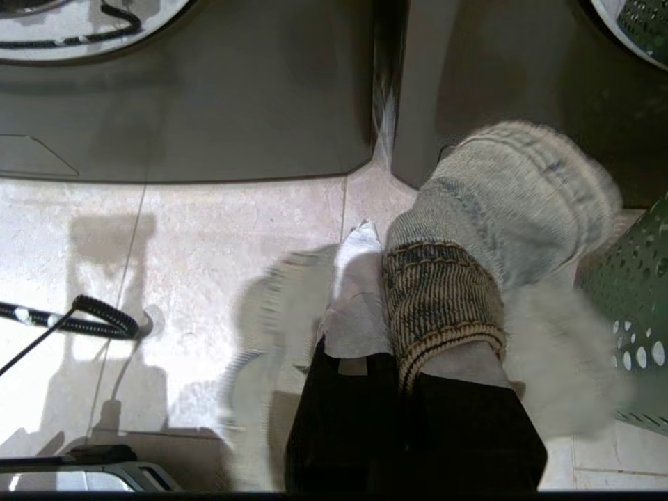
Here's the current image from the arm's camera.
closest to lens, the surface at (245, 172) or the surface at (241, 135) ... The surface at (241, 135)
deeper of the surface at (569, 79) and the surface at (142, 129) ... The surface at (142, 129)
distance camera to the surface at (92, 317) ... 691mm
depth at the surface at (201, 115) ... 569mm
